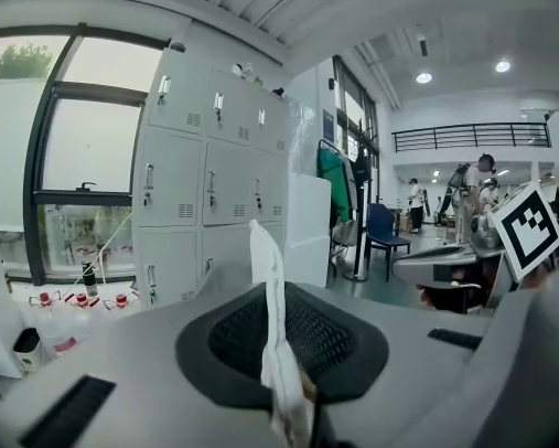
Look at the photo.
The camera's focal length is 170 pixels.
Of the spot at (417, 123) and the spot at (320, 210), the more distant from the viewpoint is the spot at (417, 123).
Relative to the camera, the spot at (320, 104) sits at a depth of 2.1 m.
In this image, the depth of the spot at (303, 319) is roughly 0.1 m.
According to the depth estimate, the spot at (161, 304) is 0.7 m from the camera.
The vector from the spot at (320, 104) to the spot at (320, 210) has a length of 1.8 m.
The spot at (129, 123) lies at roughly 0.9 m from the camera.
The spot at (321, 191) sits 1.4 m from the camera.
